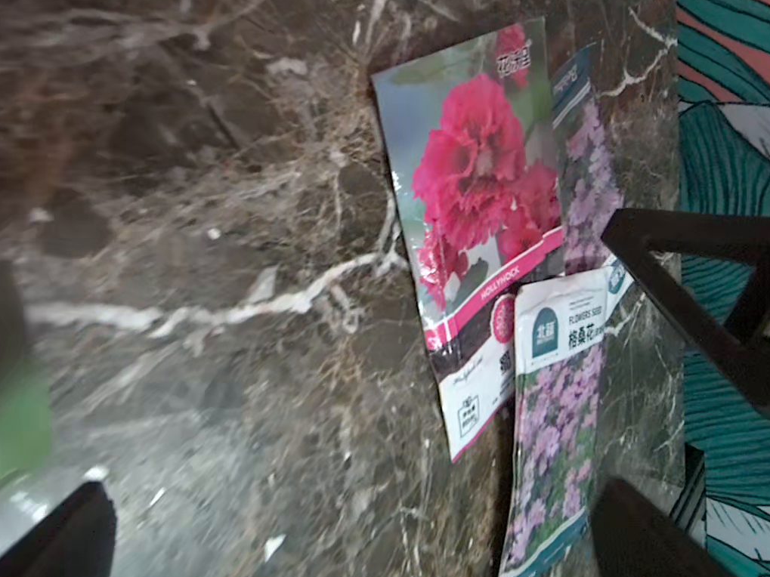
depth from camera for the magenta-flower seed packet at (465, 104)
No need to be exact. Say it as you would aloud. Twenty-one centimetres.
In its own camera frame, must the tool tip rise or drop to point straight at the magenta-flower seed packet at (465, 104)? Up.
How far left or right should I steer the arm to line up with the magenta-flower seed packet at (465, 104)? No need to be exact. Say it as you would aloud. Five centimetres right.
